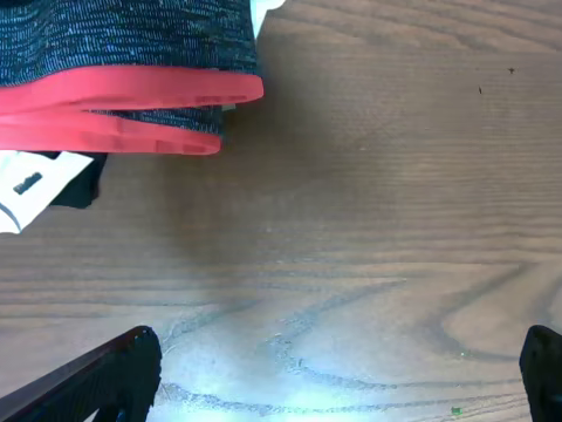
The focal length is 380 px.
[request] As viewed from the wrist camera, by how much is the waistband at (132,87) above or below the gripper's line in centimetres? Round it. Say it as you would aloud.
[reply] Five centimetres up.
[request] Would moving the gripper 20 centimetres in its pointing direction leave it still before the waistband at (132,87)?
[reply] No.
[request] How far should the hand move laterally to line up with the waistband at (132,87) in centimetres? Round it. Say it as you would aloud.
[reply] Seven centimetres left.
